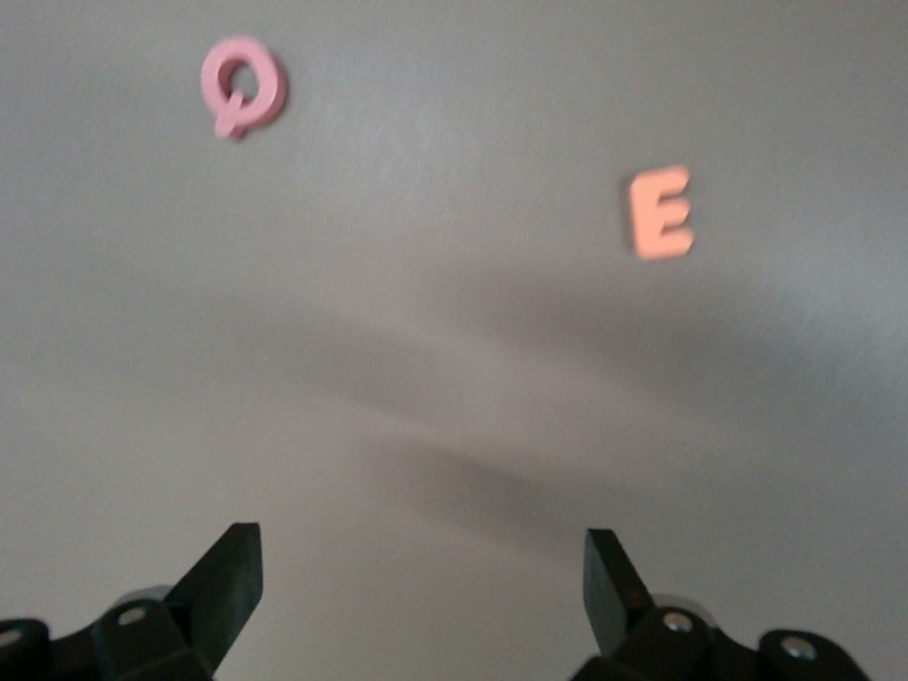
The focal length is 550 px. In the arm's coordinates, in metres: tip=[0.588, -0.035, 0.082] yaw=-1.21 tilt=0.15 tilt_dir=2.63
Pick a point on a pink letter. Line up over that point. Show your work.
Pink letter: at (237, 114)
Spot straight below the gripper: (458, 448)
Error right in the image ≈ -0.087 m
Error up in the image ≈ 0.146 m
Image right, in the arm's axes = (cos(yaw), sin(yaw)) = (cos(-1.21), sin(-1.21)) = (0.353, -0.936)
Image up, in the arm's axes = (-sin(yaw), cos(yaw)) = (0.936, 0.353)
Move = error right * image right + error up * image up = -0.087 * (0.353, -0.936) + 0.146 * (0.936, 0.353) = (0.106, 0.133) m
New position = tip + move = (0.588, -0.035) + (0.106, 0.133) = (0.694, 0.098) m
Length of the move = sqrt(0.106^2 + 0.133^2) = 0.170 m
Lined up already (within 0.02 m)? 0.170 >= 0.02, so no
